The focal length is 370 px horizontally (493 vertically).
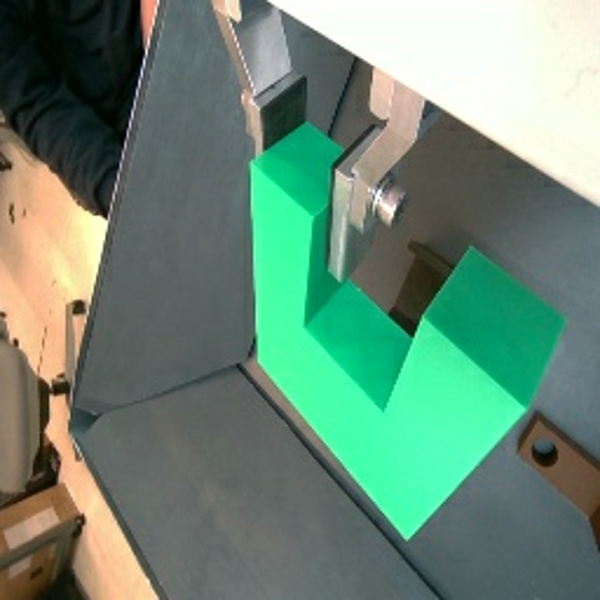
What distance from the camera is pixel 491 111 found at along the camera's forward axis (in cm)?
6.6

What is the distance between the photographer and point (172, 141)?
418 mm

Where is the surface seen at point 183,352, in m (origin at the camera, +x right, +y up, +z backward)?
(-0.149, -0.054, -0.497)

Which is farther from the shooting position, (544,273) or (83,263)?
(83,263)

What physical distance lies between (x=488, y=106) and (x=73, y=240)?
103.14 inches

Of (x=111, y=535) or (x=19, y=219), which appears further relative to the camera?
(x=19, y=219)

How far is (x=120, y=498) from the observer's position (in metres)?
0.455

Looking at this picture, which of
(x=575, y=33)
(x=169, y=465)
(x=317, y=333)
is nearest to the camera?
(x=575, y=33)

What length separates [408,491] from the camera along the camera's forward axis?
14.5cm

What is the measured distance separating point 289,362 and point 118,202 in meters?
0.349

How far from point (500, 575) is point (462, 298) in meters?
0.363

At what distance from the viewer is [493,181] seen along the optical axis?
35.3 centimetres

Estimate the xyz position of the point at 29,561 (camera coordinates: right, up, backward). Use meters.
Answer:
(-1.697, -1.262, -2.331)

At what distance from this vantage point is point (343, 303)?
157 millimetres

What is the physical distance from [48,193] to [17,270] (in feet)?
2.149

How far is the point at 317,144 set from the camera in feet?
0.443

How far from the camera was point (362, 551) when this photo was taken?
0.408m

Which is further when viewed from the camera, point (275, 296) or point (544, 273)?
point (544, 273)

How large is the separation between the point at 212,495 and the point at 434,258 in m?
0.330

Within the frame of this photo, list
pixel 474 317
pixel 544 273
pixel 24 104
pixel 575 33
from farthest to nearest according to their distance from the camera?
pixel 24 104 > pixel 544 273 > pixel 474 317 > pixel 575 33

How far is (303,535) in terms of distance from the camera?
1.376 ft

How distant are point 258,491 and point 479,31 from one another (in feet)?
1.456

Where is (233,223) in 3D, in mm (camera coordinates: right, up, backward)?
(-75, 71, -455)
